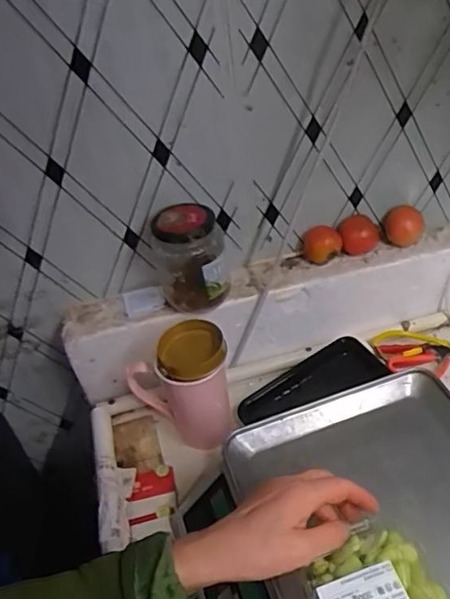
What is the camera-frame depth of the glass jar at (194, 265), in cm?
65.1
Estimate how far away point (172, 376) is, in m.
0.604
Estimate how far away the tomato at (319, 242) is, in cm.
72.3
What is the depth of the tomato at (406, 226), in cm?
73.5
